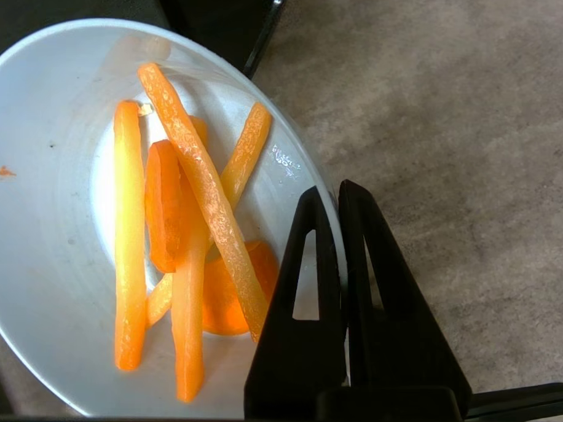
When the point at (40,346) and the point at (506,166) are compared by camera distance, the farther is the point at (506,166).
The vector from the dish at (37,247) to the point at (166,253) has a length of 6.0cm.
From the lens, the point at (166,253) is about 11.5cm away.
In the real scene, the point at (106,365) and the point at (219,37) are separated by 24.2cm, point to point.
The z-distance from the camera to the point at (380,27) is 67.4cm.
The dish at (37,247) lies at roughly 14.3cm from the camera.
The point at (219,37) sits 29.6cm from the camera.
